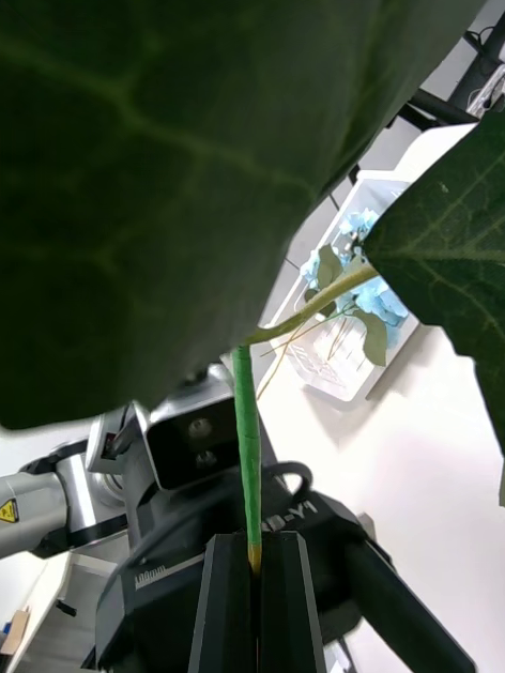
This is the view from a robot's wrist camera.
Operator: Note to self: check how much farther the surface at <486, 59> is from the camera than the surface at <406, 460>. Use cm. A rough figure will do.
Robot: Depth difference is 161 centimeters.
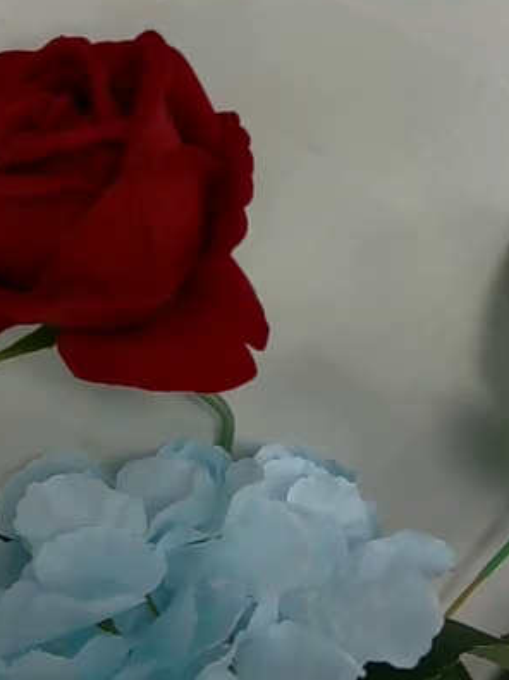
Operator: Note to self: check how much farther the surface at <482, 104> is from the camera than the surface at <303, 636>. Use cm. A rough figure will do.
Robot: Depth difference is 5 centimeters.
